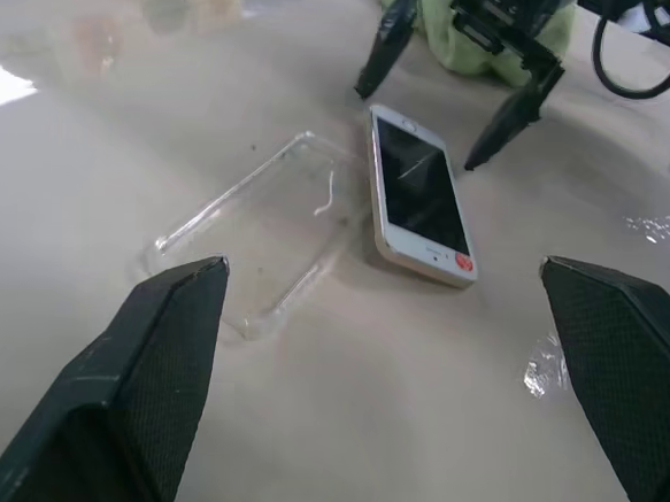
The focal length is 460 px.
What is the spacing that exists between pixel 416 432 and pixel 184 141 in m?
0.16

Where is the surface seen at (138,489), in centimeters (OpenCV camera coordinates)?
(-2.8, 3.4, 6.4)

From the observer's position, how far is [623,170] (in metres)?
0.30

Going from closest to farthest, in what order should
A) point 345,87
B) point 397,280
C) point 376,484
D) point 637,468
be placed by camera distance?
point 637,468 < point 376,484 < point 397,280 < point 345,87

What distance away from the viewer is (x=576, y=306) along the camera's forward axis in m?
0.09

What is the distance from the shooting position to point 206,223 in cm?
18.5

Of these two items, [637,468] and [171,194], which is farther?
[171,194]

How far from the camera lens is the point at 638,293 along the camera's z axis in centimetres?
7.1

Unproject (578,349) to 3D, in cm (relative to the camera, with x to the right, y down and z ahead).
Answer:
(4.6, 1.9, 8.5)

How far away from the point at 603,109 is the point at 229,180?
1.061 ft

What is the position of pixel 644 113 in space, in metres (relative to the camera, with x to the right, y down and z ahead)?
(0.264, -0.118, 0.379)

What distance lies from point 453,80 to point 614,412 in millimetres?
309

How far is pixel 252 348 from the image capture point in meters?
0.15

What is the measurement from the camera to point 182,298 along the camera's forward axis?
0.246ft

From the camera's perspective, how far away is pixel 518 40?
250mm

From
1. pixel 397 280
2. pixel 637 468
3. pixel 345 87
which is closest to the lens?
pixel 637 468

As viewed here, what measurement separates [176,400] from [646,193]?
1.064 ft

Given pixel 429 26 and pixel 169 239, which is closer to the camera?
pixel 169 239

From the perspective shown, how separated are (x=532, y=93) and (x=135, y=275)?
0.22 metres

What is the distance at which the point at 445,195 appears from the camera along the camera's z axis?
23.1 cm

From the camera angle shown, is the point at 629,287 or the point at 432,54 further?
the point at 432,54

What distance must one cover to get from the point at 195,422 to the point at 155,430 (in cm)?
1.6

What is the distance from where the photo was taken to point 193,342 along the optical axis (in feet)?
0.26
